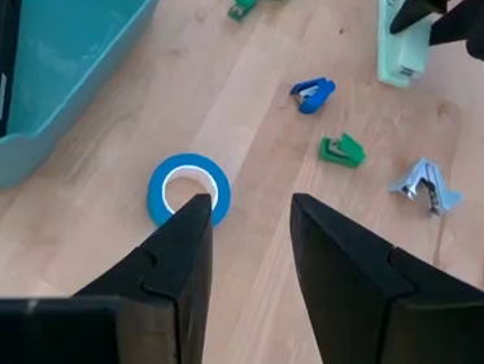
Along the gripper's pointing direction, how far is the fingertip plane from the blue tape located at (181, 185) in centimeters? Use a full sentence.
The remaining forward travel before the fingers are even with the blue tape located at (181, 185) is 20.0 cm.
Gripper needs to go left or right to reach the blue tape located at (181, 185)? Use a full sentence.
For alignment with the blue tape located at (181, 185), the direction of travel is left.
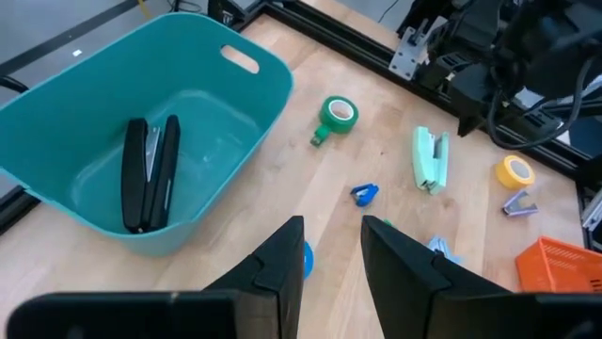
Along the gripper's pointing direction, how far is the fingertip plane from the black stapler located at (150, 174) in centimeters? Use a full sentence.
The remaining forward travel before the fingers are even with the black stapler located at (150, 174) is 23.5 cm.
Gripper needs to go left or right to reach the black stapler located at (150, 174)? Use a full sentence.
For alignment with the black stapler located at (150, 174), the direction of travel is left.
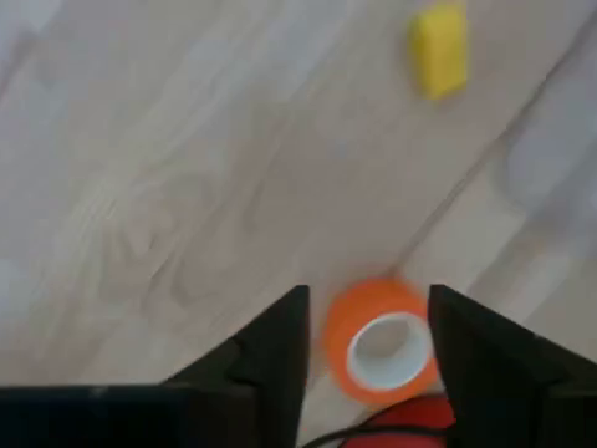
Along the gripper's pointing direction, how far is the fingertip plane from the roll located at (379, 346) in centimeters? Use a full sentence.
The remaining forward travel before the fingers are even with the roll located at (379, 346) is 9.5 cm.
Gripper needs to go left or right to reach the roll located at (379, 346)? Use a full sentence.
For alignment with the roll located at (379, 346), the direction of travel is right.
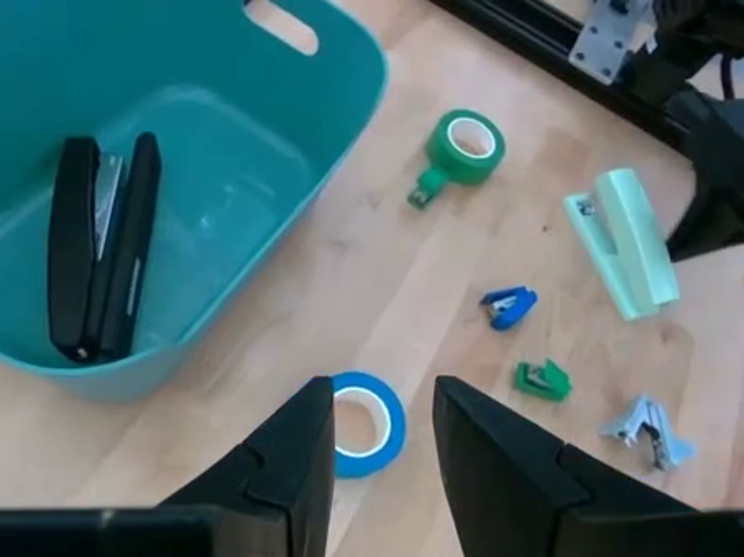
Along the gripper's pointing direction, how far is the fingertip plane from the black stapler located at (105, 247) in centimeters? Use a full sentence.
The remaining forward travel before the fingers are even with the black stapler located at (105, 247) is 21.8 cm.
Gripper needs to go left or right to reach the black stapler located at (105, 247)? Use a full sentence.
For alignment with the black stapler located at (105, 247), the direction of travel is left.
